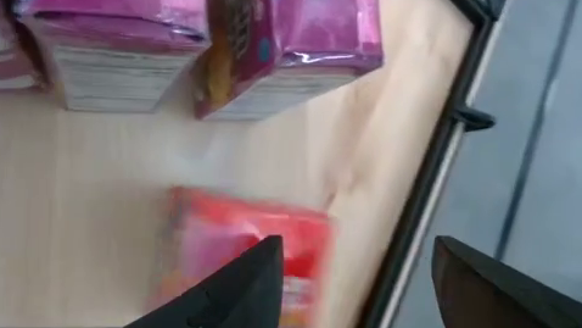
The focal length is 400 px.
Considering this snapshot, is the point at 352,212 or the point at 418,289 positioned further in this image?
the point at 418,289

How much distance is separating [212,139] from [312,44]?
11.3 cm

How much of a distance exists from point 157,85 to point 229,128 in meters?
0.078

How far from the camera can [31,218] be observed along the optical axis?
18.2cm

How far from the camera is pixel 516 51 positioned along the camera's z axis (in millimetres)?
1803

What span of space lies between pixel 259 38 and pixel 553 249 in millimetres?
2219

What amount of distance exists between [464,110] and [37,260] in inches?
18.19

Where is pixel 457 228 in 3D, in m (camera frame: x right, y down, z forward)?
(0.696, 0.269, 1.577)

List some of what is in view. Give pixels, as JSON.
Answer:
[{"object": "red box", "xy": [308, 248]}]

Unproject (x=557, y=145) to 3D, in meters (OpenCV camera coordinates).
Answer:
(1.363, -0.095, 1.907)

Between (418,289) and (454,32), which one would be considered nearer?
(454,32)

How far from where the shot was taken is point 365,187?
17.52 inches

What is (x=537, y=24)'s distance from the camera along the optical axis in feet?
6.186

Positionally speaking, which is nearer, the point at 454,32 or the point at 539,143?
the point at 454,32

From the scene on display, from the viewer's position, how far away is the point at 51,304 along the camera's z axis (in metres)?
0.182

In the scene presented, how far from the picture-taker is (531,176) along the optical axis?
180.2cm

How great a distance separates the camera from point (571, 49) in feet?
6.585

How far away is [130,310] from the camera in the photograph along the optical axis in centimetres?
19.6
